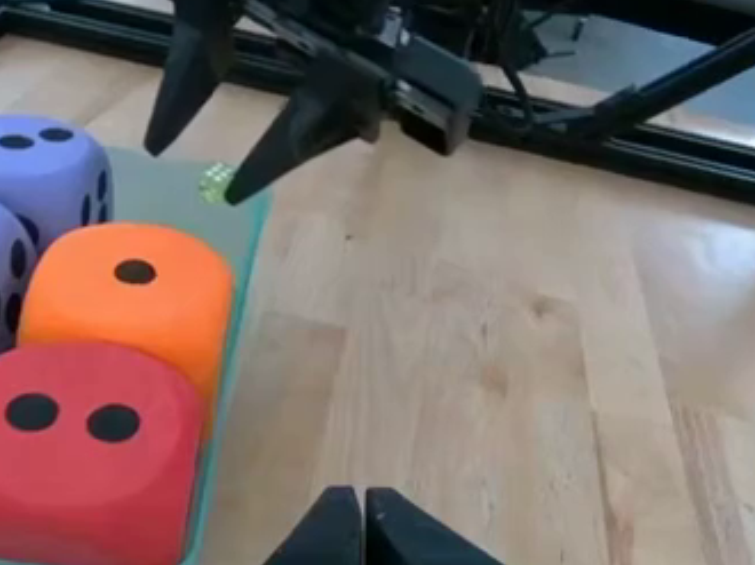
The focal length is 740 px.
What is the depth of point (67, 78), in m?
0.589
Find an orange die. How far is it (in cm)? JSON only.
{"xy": [131, 287], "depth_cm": 29.3}
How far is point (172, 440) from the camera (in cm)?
23.9
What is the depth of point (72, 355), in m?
0.257
